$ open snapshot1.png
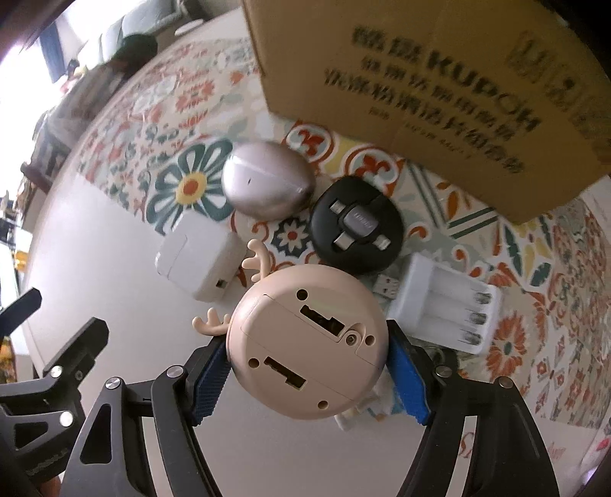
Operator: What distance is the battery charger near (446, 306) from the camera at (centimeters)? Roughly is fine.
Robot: 12
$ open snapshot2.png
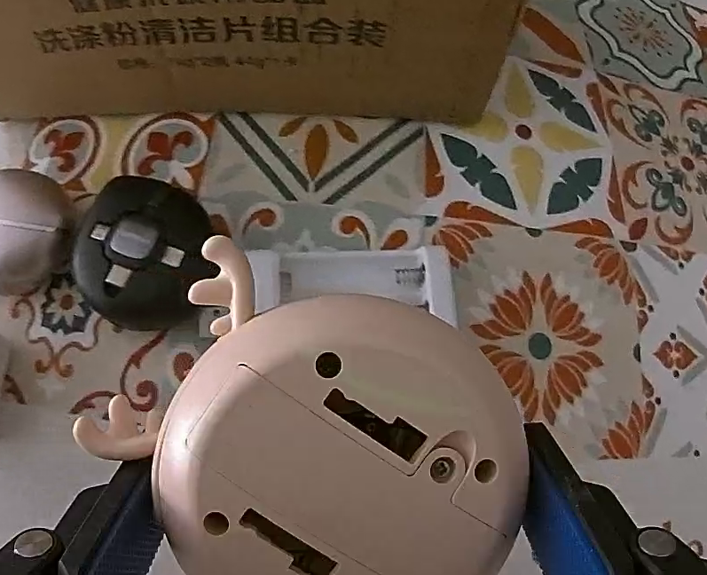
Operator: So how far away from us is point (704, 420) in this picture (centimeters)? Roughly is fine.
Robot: 19
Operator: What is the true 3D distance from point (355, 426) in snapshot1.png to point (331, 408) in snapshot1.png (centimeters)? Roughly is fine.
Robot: 6
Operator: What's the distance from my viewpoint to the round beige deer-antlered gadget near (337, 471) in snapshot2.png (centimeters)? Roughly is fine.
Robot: 8
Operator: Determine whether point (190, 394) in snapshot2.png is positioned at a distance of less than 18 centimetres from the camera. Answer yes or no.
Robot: yes
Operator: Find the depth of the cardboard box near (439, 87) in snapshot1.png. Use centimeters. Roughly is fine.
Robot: 8
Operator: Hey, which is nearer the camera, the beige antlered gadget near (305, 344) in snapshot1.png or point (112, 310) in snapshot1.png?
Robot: beige antlered gadget near (305, 344) in snapshot1.png
